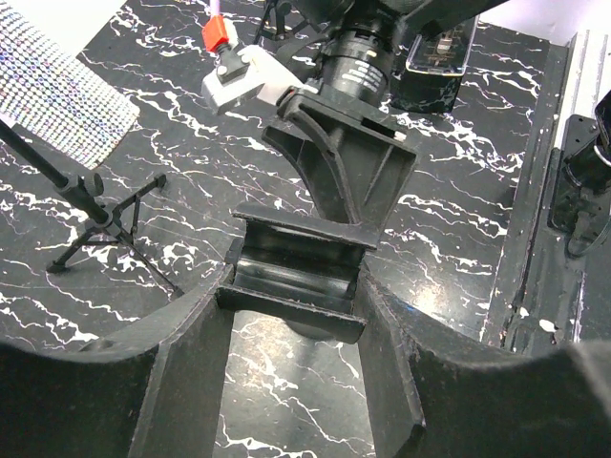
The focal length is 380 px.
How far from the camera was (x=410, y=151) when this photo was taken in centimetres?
27.1

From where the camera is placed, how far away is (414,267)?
0.46m

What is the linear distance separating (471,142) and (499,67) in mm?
165

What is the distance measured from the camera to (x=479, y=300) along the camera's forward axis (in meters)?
0.45

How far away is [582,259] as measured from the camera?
0.47m

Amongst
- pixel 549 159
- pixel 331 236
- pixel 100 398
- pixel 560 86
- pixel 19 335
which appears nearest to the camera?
pixel 100 398

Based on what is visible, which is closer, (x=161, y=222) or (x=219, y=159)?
(x=161, y=222)

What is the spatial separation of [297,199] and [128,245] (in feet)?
0.72

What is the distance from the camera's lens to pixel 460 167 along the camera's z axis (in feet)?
1.71

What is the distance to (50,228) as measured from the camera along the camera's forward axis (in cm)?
48.3

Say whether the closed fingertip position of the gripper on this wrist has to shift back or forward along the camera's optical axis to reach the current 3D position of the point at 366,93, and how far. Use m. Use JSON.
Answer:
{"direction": "forward", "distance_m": 0.128}

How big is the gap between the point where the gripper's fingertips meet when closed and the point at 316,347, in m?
0.30

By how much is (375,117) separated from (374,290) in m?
0.18

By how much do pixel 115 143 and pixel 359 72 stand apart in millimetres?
181

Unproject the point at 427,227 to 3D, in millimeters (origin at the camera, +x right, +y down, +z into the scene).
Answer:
(167, -6, 485)

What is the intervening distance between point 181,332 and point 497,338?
450 millimetres

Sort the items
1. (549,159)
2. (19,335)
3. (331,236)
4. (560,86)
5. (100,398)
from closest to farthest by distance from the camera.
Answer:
(100,398) < (331,236) < (19,335) < (549,159) < (560,86)

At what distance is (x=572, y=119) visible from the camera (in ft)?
1.79

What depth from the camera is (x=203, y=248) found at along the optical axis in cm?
47.3

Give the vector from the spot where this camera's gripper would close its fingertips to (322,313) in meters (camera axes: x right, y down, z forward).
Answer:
(0.009, 0.006, -0.037)

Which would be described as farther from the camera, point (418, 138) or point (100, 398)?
point (418, 138)

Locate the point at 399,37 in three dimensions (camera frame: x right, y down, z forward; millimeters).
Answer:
(77, -147, 281)

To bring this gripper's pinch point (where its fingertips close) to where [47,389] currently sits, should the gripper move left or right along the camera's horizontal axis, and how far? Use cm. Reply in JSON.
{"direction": "left", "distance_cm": 3.2}

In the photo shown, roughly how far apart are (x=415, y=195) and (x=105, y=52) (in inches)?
21.36

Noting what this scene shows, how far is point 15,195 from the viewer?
0.50 m

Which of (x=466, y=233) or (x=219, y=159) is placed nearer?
(x=466, y=233)

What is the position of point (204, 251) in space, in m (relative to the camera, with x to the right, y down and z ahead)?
(-0.118, 0.024, 0.471)
